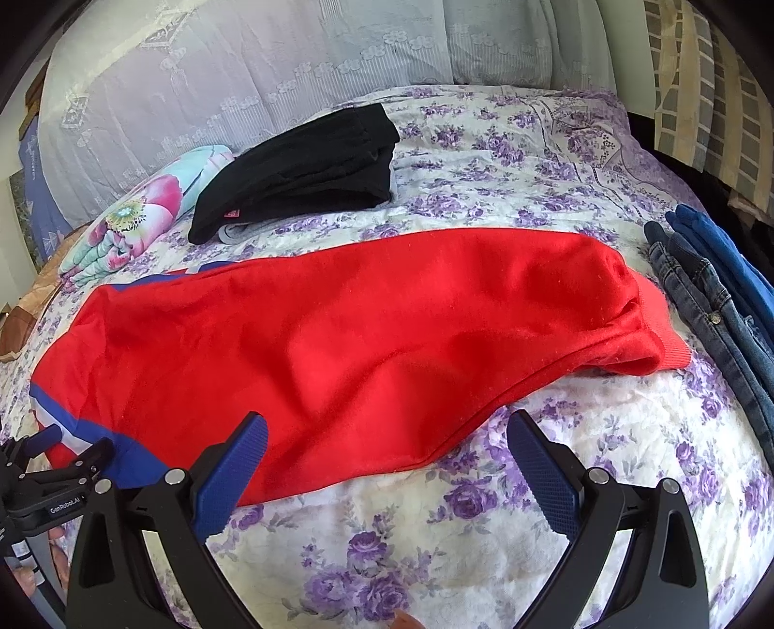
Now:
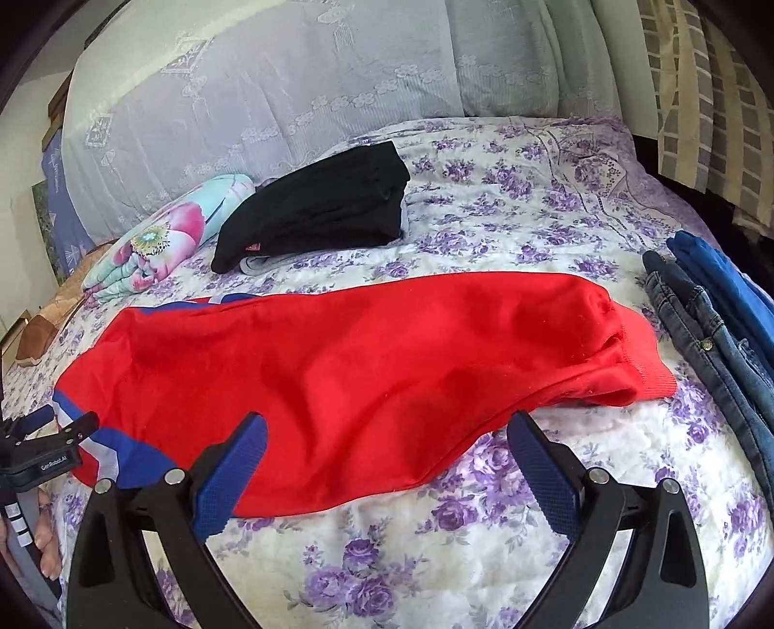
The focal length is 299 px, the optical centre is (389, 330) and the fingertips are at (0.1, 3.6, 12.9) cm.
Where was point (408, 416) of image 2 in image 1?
[411, 387]
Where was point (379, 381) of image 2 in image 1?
[377, 347]
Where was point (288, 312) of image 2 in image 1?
[270, 276]
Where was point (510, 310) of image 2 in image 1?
[521, 269]
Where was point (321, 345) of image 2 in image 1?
[309, 310]
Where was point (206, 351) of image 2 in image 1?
[182, 325]
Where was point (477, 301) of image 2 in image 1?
[485, 258]
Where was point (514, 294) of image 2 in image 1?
[525, 251]
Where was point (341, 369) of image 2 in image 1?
[332, 336]
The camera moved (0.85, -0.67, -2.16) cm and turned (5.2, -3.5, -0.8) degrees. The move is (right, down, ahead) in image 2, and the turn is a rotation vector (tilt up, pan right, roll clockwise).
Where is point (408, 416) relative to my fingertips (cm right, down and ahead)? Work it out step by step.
Match in image 1: (411, 387)
Lens distortion: small
Without the rotation = (411, 387) rotated by (-5.2, 3.5, 0.8) degrees = (429, 417)
Disparity in x = 429 - 408 = 21 px
Pixels from centre = 429 - 389 = 40 px
Depth = (focal length * move right - pixels from centre * move ahead) / disparity = (299 * 0.85 - 40 * (-2.16)) / 21 = (254.15 - (-86.4)) / 21 = 340.55 / 21 = 16.2 cm
Right of the camera ~ 1.1 cm
Down from the camera ~ 4.8 cm
From the fingertips = (right, down, depth) - fingertips = (1.1, 4.8, 16.2) - (0.1, 3.6, 12.9) = (1.0, 1.2, 3.3) cm
Between the fingers? no
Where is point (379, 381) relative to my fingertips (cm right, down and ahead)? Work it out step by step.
Match in image 1: (377, 347)
Lens distortion: small
Without the rotation = (377, 347) rotated by (-5.2, 3.5, 0.8) degrees = (395, 374)
Disparity in x = 395 - 379 = 16 px
Pixels from centre = 395 - 389 = 6 px
Depth = (focal length * move right - pixels from centre * move ahead) / disparity = (299 * 0.85 - 6 * (-2.16)) / 16 = (254.15 - (-12.96)) / 16 = 267.11 / 16 = 16.7 cm
Right of the camera = (x - centre x) * depth / focal length = (379 - 389) * 16.7 / 299 = -0.6 cm
Down from the camera = (y - centre y) * depth / focal length = (381 - 330) * 16.7 / 299 = 2.8 cm
From the fingertips = (right, down, depth) - fingertips = (-0.6, 2.8, 16.7) - (0.1, 3.6, 12.9) = (-0.7, -0.8, 3.8) cm
Between the fingers? no
